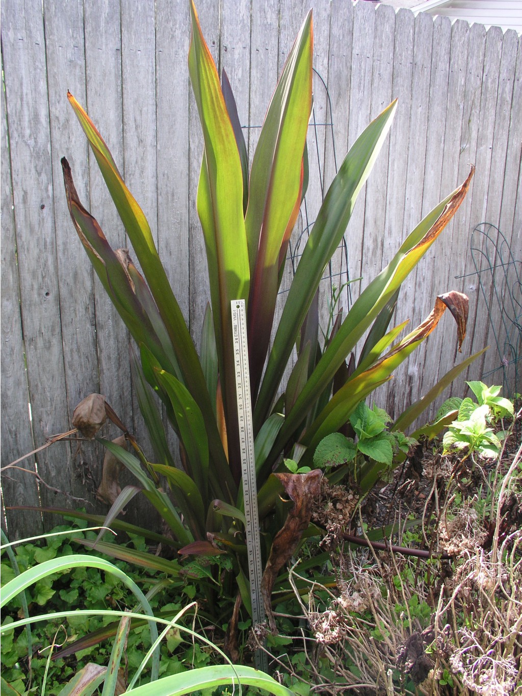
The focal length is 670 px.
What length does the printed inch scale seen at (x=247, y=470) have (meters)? approximately 0.858m
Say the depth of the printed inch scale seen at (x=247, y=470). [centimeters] approximately 155.7cm
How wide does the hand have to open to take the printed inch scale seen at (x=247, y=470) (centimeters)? approximately 2.6cm
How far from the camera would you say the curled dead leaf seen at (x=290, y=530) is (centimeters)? approximately 147.0cm
